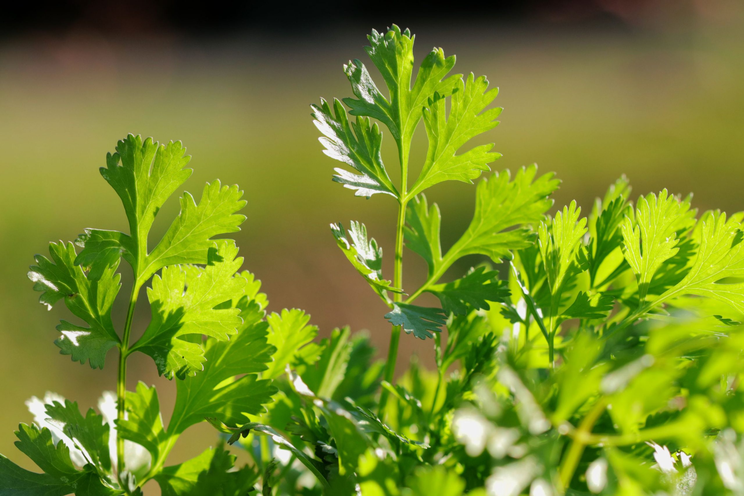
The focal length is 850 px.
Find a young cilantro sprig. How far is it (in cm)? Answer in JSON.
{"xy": [440, 164], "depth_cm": 21.2}
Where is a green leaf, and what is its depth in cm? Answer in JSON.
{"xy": [146, 200], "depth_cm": 19.1}
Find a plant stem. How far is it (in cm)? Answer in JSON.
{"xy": [398, 267], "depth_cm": 20.4}
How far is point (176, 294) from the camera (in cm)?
18.7
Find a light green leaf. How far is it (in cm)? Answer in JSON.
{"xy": [192, 310], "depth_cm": 18.7}
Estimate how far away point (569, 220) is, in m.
0.191
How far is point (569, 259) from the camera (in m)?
0.191
